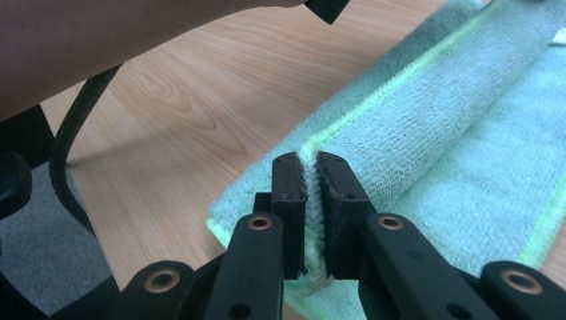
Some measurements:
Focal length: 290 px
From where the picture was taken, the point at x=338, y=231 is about 7.7 centimetres away.
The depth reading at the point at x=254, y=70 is 26.2 centimetres.
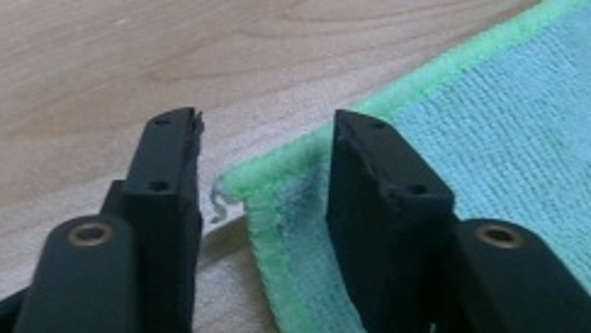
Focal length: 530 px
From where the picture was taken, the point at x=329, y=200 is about 10.1 centimetres away.
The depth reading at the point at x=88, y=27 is 12.4 centimetres.
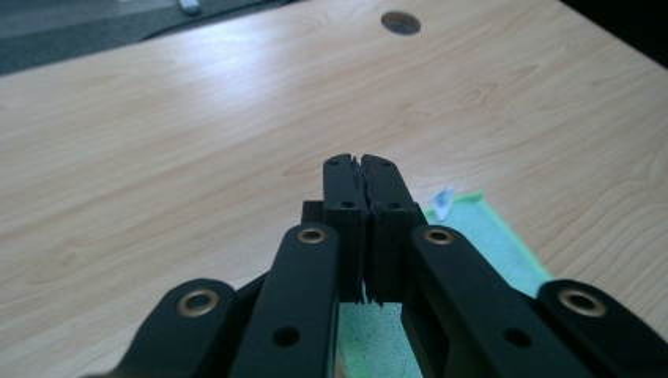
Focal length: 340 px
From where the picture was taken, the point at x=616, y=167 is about 31.7 centimetres away.
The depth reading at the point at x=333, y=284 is 6.3 centimetres.
